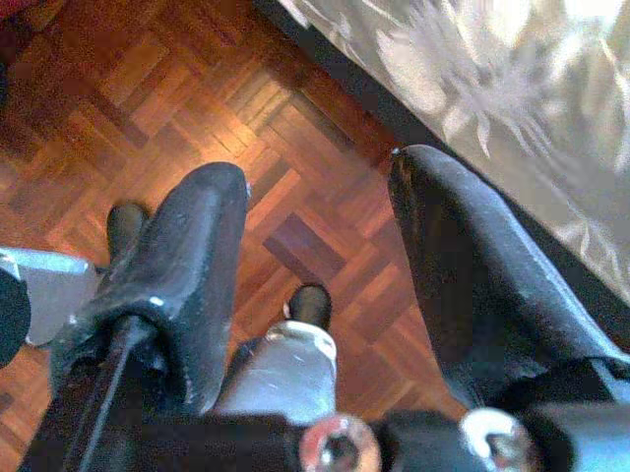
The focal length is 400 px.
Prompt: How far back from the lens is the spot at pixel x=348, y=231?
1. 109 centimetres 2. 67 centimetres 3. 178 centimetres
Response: 2

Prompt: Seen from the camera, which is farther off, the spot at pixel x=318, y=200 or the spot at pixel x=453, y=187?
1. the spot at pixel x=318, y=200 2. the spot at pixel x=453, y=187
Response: 1

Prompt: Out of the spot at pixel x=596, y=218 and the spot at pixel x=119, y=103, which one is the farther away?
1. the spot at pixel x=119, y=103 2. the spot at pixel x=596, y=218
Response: 1

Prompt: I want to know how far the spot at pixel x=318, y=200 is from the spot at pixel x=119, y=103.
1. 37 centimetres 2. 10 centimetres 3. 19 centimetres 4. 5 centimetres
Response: 1

